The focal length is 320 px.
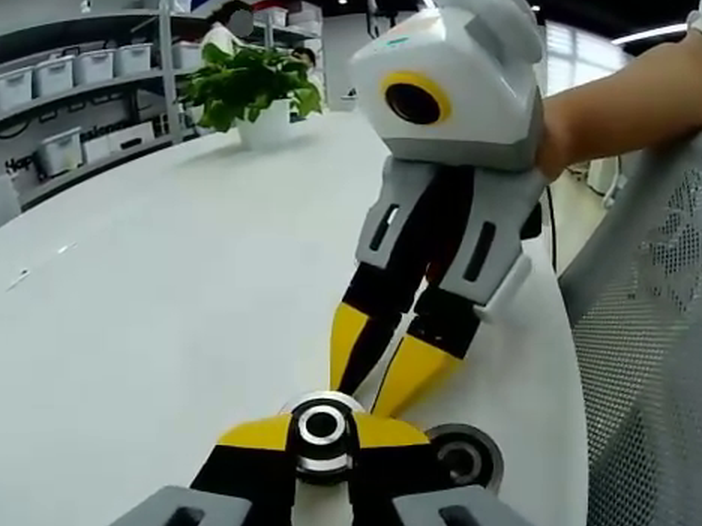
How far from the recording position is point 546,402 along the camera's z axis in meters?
0.140

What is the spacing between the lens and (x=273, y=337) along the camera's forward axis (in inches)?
7.44

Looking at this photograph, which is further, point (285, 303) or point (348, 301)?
point (285, 303)

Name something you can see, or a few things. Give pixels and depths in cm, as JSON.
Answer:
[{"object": "metal wheel", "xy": [323, 430], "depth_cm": 11.7}]

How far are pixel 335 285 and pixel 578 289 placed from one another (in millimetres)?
212

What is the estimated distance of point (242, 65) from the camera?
0.627 meters

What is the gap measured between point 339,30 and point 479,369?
6.116 metres

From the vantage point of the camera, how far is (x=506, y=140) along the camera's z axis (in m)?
0.099

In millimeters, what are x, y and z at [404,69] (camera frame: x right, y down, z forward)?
(19, -67, 95)

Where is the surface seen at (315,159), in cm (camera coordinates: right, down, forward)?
(-6.9, -20.6, 60.8)

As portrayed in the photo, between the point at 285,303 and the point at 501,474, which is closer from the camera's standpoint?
the point at 501,474

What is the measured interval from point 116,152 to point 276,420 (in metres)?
2.430

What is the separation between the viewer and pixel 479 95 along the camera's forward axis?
0.289ft

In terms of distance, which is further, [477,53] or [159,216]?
[159,216]

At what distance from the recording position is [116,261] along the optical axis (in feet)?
0.904

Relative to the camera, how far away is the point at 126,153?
1713 millimetres

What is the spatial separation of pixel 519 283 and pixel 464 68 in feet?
0.273

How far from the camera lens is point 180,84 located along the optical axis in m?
2.221
